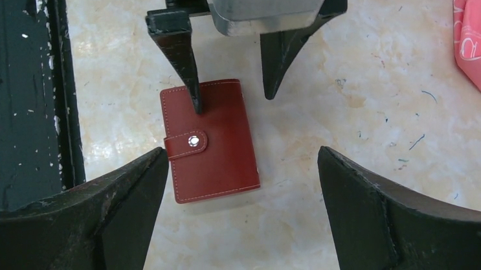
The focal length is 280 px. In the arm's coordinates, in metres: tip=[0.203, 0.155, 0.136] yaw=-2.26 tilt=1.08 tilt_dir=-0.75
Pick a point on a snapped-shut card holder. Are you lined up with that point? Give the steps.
Snapped-shut card holder: pixel (208, 145)
Spot straight below the gripper: (233, 163)
Offset right in the image ≈ -0.022 m
Offset up in the image ≈ 0.016 m
Image right, in the arm's axes = (cos(yaw), sin(yaw)) = (cos(-2.26), sin(-2.26)) = (-0.636, -0.772)
Image up, in the arm's axes = (-sin(yaw), cos(yaw)) = (0.772, -0.636)
Move = offset right × image right + offset up × image up = -0.022 × (-0.636, -0.772) + 0.016 × (0.772, -0.636) = (0.026, 0.007) m
New position = tip + move = (0.203, 0.155) + (0.026, 0.007) = (0.229, 0.162) m
Length of the move = √(0.026² + 0.007²) = 0.027 m
Lined up (within 0.02 m)? 0.027 ≥ 0.02, so no
